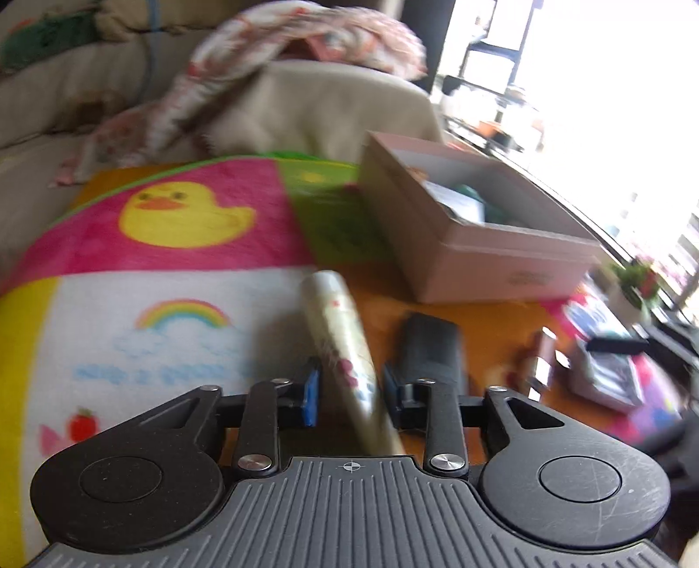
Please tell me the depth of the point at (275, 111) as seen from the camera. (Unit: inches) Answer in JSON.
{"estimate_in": 14.2}
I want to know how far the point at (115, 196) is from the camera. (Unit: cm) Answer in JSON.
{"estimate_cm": 25.3}
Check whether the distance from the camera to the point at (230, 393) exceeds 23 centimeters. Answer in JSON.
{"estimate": false}
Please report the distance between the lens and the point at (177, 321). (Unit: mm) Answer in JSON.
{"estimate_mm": 168}
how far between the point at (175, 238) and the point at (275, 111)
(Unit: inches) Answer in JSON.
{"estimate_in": 9.2}
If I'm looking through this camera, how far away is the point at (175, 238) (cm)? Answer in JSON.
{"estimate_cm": 22.5}
